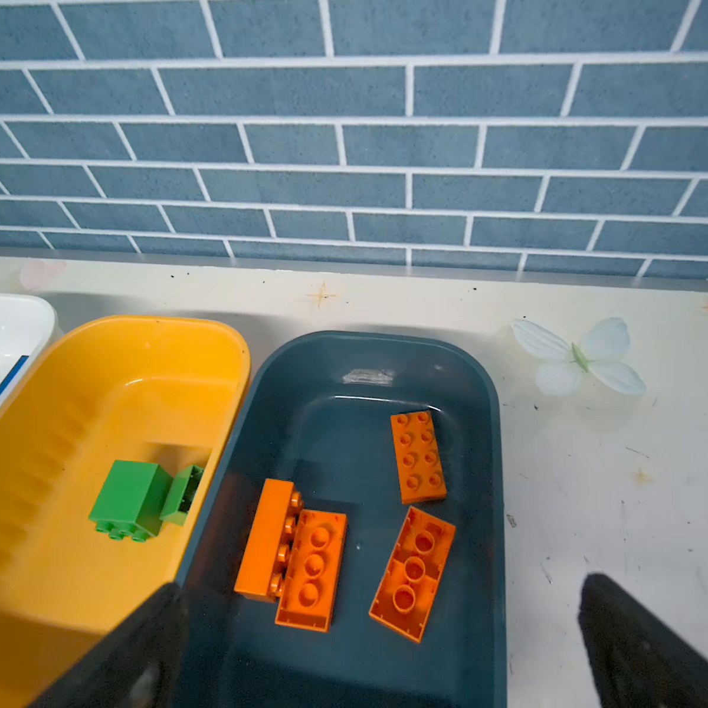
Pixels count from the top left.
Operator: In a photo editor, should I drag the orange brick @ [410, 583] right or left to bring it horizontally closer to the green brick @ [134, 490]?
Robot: left
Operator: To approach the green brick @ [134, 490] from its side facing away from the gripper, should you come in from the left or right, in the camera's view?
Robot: left
